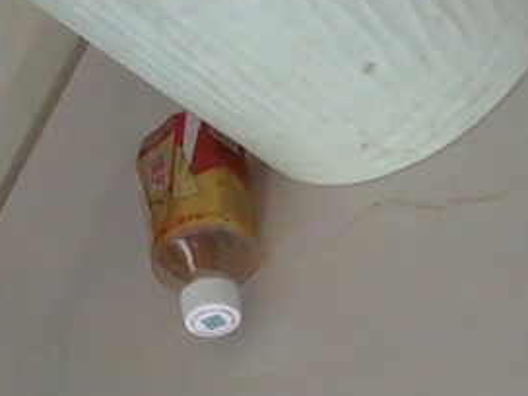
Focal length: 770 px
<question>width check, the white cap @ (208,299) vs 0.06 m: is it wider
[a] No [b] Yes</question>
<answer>[a]</answer>
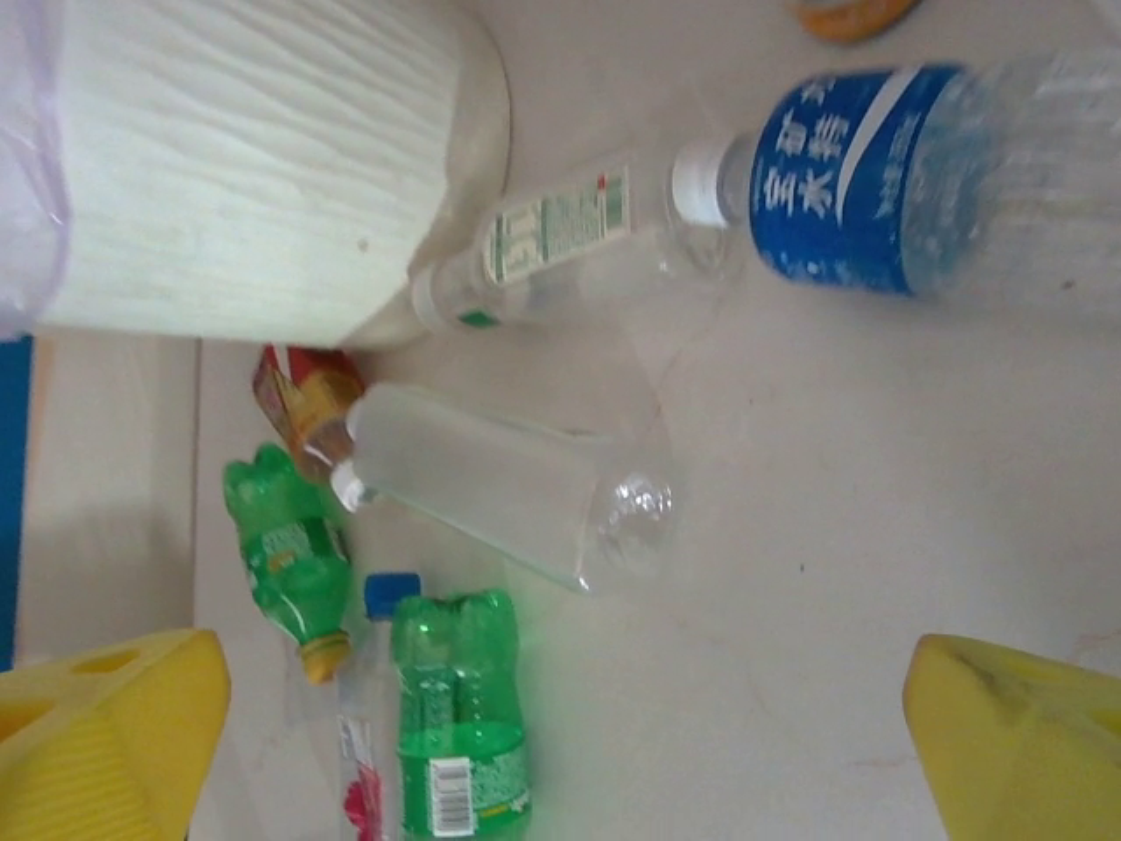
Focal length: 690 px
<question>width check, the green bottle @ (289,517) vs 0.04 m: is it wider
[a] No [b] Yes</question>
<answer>[b]</answer>
